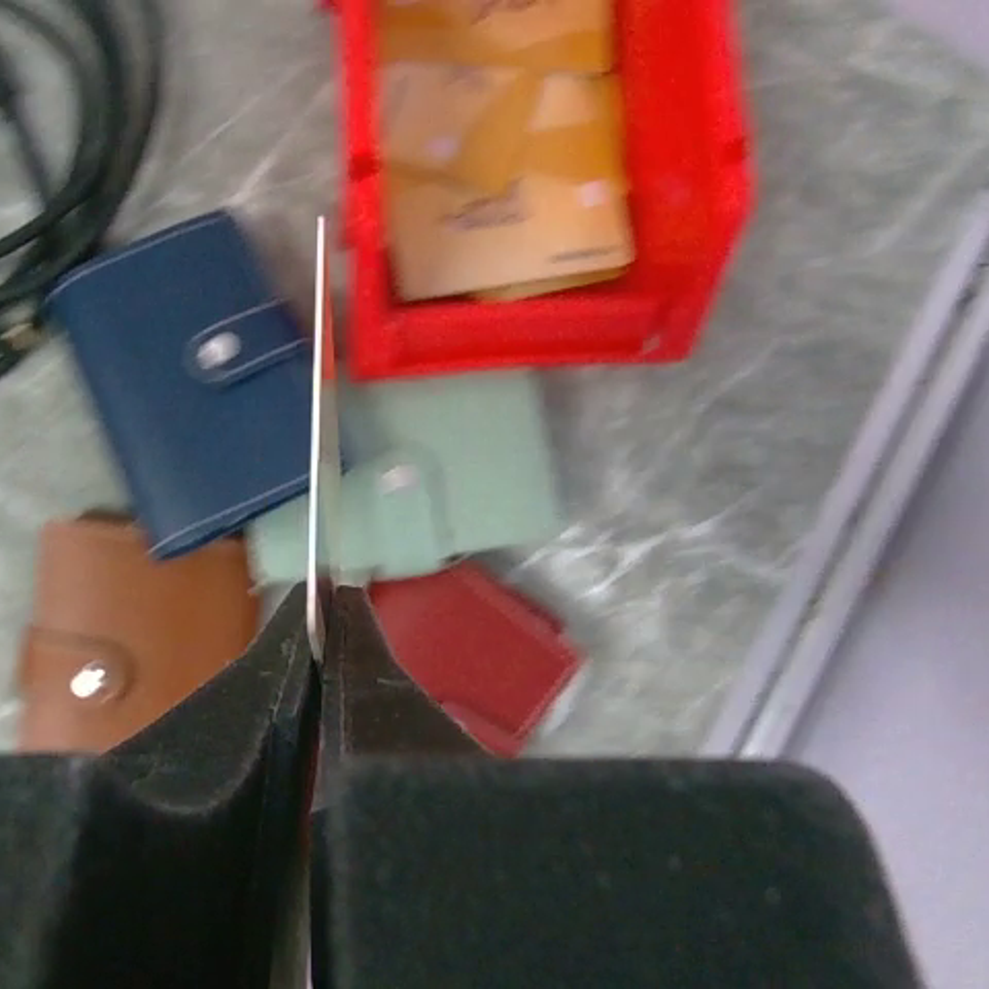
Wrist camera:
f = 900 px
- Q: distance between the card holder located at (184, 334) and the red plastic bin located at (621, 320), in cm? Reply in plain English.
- The real-world distance between the card holder located at (184, 334) and the red plastic bin located at (621, 320) is approximately 15 cm.
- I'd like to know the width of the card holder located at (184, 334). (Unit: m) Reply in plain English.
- The card holder located at (184, 334) is roughly 0.07 m across.
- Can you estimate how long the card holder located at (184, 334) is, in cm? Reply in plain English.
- The true length of the card holder located at (184, 334), not its pixel size, is 10 cm.
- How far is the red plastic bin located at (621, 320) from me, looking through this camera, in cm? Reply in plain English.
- The red plastic bin located at (621, 320) lies at roughly 30 cm from the camera.
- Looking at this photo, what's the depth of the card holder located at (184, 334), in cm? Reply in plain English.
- The estimated depth of the card holder located at (184, 334) from the camera is 30 cm.
